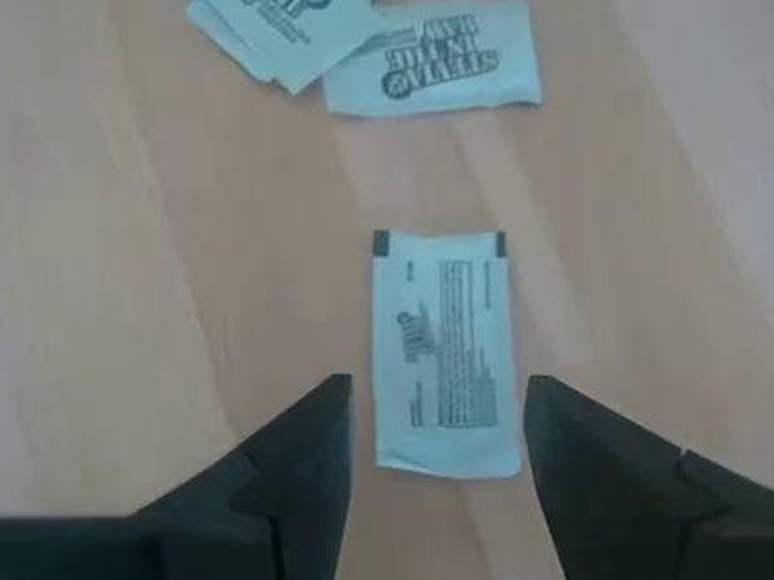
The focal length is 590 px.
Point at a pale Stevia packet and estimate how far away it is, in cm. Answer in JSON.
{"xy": [449, 60], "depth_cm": 16.5}
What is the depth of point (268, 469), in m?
0.069
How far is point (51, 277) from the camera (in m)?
0.147
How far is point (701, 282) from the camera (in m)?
0.154
